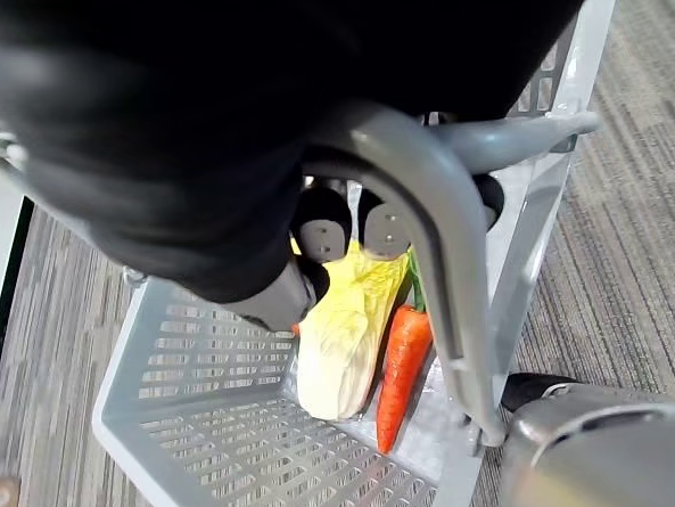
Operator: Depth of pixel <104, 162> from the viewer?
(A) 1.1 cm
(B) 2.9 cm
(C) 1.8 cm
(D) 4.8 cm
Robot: (D)
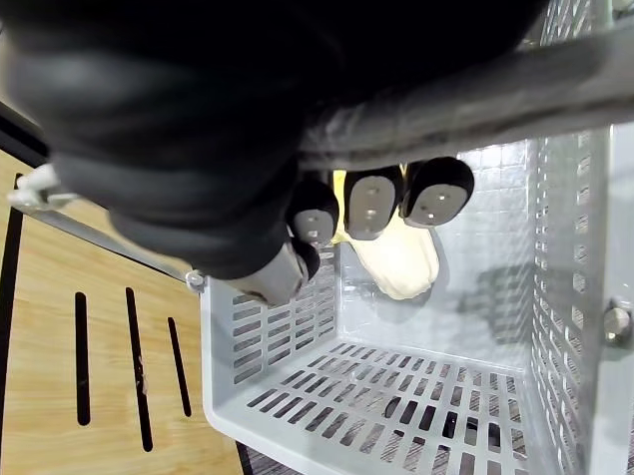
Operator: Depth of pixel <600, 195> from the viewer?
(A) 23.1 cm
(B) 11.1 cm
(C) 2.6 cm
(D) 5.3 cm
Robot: (B)
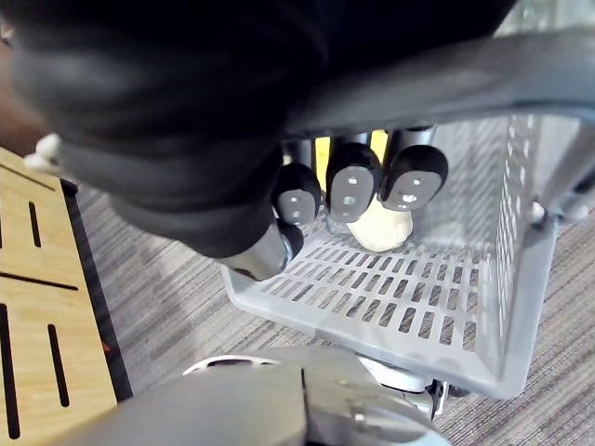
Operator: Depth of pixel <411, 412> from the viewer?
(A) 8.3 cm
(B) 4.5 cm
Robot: (A)
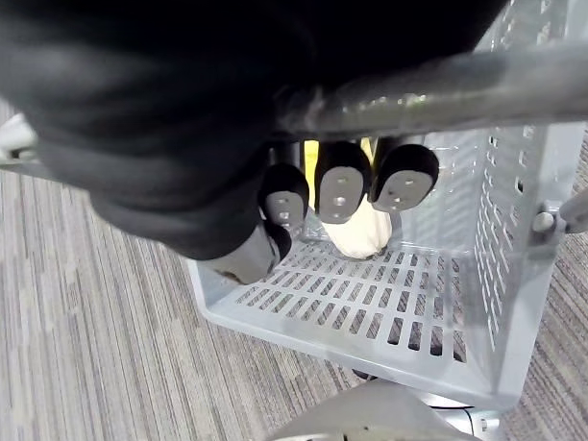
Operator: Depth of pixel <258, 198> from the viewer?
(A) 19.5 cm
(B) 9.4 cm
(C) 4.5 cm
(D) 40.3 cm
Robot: (B)
